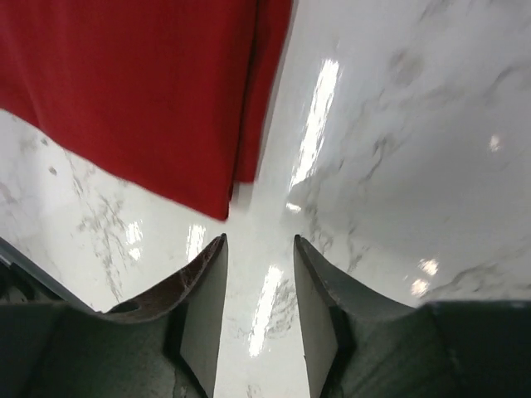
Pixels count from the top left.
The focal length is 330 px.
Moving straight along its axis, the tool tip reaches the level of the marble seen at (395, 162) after 2.0 cm.
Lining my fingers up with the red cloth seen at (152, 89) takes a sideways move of 5.4 cm left.
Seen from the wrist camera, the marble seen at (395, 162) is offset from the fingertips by 5.8 cm right.
